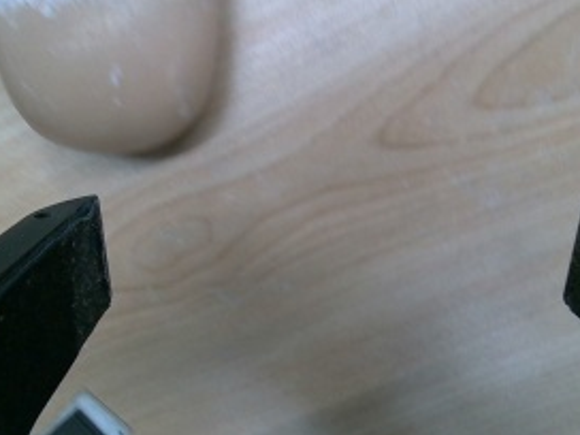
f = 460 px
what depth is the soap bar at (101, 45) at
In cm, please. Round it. From the lens, the soap bar at (101, 45) is about 10cm away.
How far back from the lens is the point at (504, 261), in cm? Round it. From the lens, the point at (504, 261) is about 13cm away.
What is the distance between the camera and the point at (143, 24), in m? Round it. The point at (143, 24) has a depth from the camera of 0.10m.
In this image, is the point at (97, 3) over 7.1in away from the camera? Nope
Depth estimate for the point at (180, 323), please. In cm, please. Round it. The point at (180, 323) sits 14cm from the camera.
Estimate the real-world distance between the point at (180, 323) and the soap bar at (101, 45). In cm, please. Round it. Taking depth into account, the point at (180, 323) and the soap bar at (101, 45) are 8cm apart.
